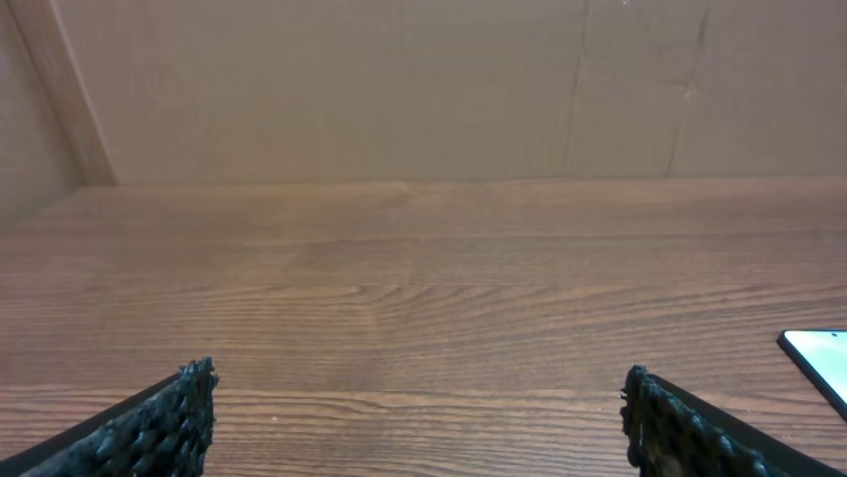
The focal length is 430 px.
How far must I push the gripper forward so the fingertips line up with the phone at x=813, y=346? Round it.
about 17 cm
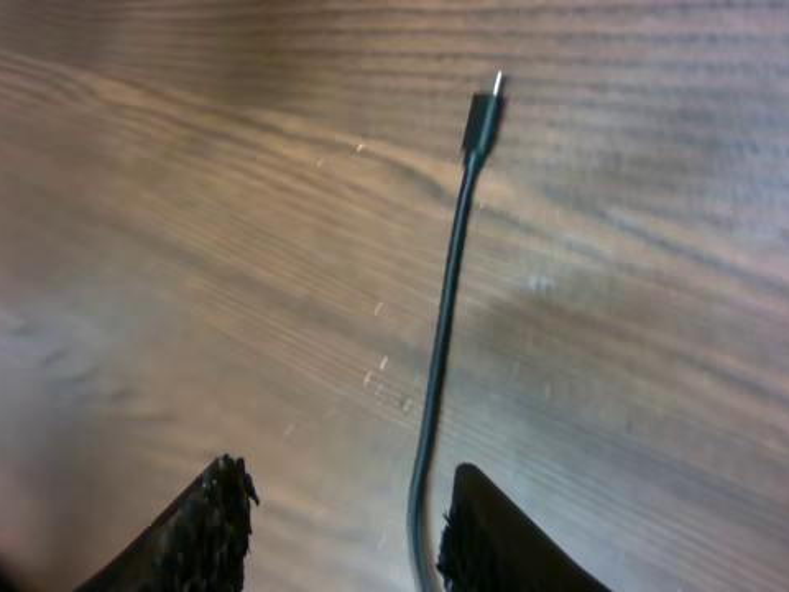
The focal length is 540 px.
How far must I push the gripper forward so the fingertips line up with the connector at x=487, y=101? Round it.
about 12 cm
